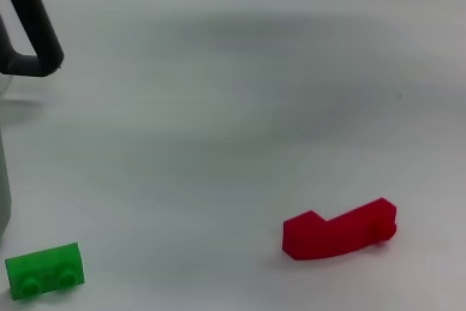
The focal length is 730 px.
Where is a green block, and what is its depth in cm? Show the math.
Location: (40, 271)
Edges: (10, 280), (81, 263)
Size in the image = √((81 - 10)² + (280 - 263)²) = 73 px
Actual size ≈ 3.0 cm
Depth = focal length · actual size / size in the image = 730 · 3.0 / 73 = 30.0 cm
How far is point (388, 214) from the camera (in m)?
0.315
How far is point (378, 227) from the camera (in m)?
0.315
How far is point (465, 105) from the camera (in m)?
0.410
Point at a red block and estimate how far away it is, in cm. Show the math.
Location: (312, 238)
Edges: (282, 241), (396, 220)
Size in the image = √((396 - 282)² + (241 - 220)²) = 116 px
Actual size ≈ 4.9 cm
Depth = focal length · actual size / size in the image = 730 · 4.9 / 116 = 30.8 cm
